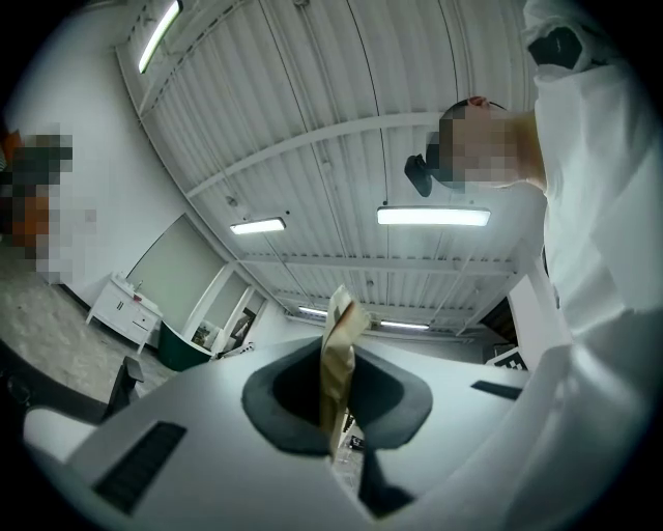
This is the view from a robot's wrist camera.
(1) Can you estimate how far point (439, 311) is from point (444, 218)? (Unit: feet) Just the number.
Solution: 9
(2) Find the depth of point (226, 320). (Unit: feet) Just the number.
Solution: 11
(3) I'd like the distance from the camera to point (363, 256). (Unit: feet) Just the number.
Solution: 8
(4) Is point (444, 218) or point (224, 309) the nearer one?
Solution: point (444, 218)
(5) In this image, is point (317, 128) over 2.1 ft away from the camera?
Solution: yes
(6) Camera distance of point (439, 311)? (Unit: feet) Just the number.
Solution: 10
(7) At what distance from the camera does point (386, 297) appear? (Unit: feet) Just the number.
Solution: 11
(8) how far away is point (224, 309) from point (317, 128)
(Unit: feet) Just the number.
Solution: 13
